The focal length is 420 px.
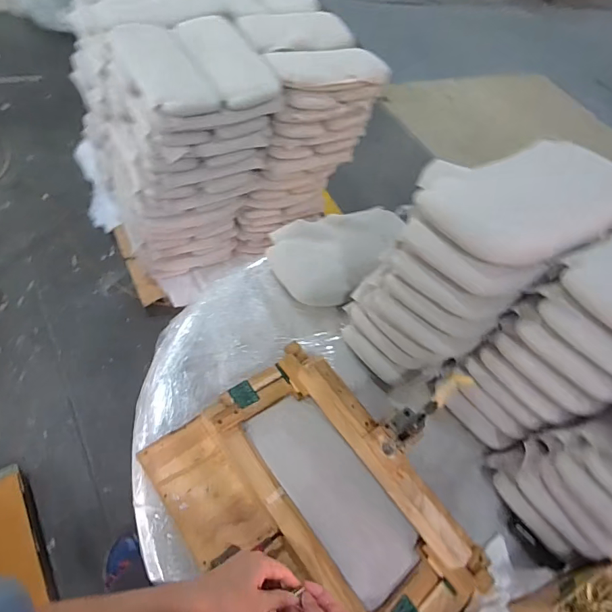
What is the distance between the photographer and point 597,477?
72.7 centimetres

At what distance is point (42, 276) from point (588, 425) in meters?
1.95

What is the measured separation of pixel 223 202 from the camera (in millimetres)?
1626

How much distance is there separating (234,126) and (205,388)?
905mm

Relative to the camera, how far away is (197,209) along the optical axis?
5.103ft

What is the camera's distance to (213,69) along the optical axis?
1.26 m

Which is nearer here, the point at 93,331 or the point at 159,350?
the point at 159,350

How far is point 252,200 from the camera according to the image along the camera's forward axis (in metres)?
1.75

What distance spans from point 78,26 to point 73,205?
80.5 centimetres

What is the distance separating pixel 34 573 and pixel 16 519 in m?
0.17

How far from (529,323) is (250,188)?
1181mm

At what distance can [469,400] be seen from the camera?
0.94 metres

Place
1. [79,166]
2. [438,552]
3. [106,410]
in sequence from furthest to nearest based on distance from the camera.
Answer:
1. [79,166]
2. [106,410]
3. [438,552]

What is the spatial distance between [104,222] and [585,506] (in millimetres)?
2006

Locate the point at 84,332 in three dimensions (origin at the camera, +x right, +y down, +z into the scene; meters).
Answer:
(-0.945, 0.111, 1.634)

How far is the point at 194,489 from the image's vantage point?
0.73m

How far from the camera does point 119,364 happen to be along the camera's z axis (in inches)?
63.55

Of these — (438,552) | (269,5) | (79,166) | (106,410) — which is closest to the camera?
(438,552)

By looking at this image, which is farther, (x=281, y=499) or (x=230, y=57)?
(x=230, y=57)

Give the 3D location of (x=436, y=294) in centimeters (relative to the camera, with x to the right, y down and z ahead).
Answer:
(22.2, -1.9, 81.5)

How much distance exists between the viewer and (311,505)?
0.74m

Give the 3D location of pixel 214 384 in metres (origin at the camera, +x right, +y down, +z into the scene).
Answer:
(-0.206, 0.169, 0.877)

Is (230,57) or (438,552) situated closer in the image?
(438,552)
